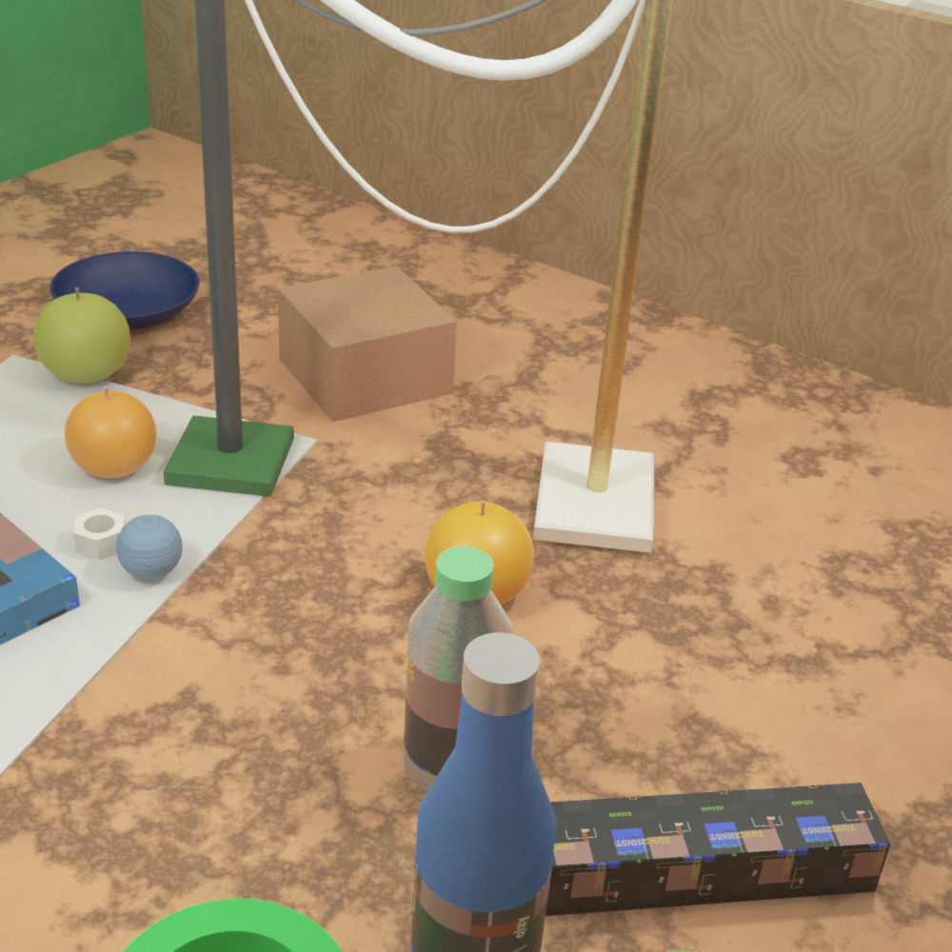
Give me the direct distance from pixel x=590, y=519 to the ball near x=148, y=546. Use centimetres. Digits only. 30.4
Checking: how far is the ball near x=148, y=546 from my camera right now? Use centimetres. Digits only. 92.6
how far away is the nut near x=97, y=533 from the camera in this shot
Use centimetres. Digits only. 96.3
